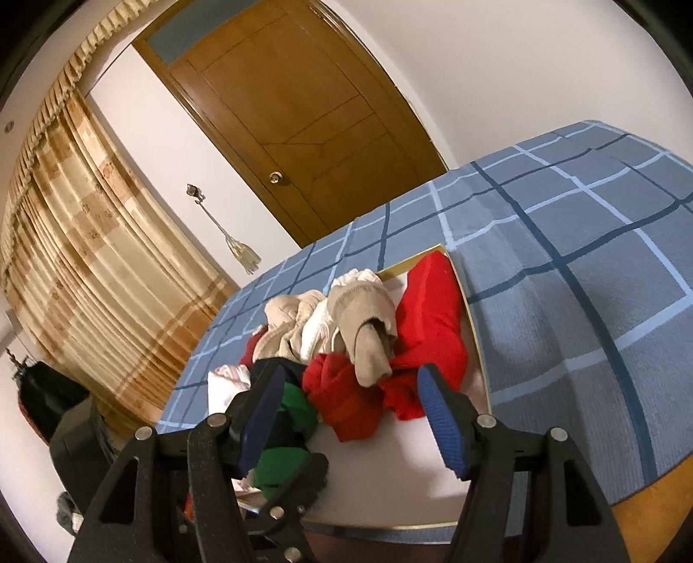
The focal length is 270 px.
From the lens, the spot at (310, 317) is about 10.6 in away.
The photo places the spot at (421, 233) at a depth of 14.7 in.
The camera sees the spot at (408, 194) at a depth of 20.7 in.
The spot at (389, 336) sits 7.2 in from the camera.
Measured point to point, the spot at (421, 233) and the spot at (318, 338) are 9.1 in apart.
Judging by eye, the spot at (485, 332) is 7.8 in from the camera.
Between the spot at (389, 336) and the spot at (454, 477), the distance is 4.3 in.
